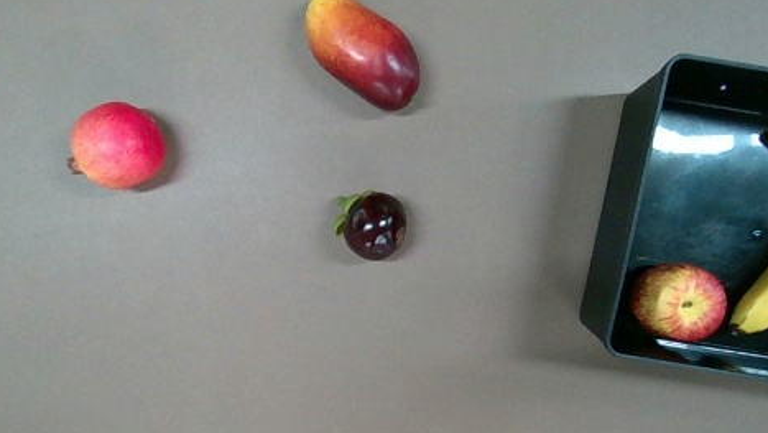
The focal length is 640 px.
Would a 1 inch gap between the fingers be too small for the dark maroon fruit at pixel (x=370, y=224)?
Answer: Yes
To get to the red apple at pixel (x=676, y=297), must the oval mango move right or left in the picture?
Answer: Right
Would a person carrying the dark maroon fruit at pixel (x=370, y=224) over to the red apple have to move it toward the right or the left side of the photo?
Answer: Right
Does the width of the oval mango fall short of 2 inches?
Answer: No
